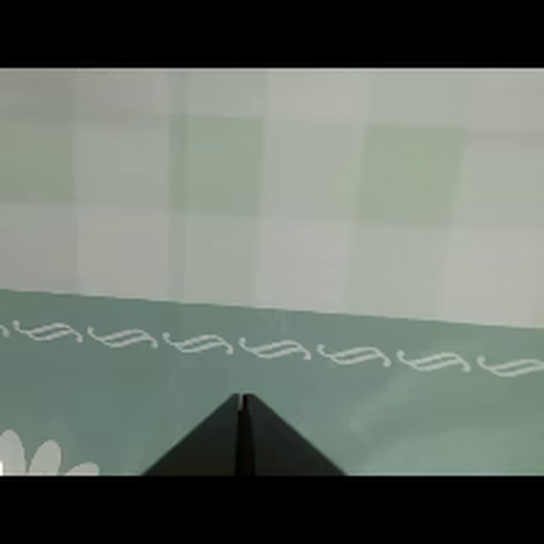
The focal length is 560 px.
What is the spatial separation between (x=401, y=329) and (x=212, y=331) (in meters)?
0.087

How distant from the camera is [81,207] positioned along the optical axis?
25.0 cm

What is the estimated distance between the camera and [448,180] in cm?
23.5

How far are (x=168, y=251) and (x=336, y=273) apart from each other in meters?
0.076

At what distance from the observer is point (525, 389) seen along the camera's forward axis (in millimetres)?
257

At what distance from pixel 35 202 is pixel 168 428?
0.125 meters

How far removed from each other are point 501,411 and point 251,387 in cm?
11.7

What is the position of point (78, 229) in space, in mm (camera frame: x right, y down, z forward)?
(-71, -33, 253)

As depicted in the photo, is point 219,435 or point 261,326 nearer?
point 219,435

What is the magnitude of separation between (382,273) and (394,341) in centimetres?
3.3

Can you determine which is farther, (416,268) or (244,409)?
(416,268)

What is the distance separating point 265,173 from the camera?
240mm

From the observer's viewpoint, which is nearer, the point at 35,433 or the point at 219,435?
the point at 219,435

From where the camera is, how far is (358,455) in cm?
27.2

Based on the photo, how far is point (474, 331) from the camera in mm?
251

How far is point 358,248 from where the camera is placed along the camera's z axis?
9.66 inches

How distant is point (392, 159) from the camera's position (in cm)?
23.4

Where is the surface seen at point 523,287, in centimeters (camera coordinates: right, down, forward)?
(12.6, -0.6, 24.4)

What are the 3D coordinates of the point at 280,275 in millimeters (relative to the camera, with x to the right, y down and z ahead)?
(20, -12, 251)

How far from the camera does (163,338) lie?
26.4 centimetres

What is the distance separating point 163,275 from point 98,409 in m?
0.078
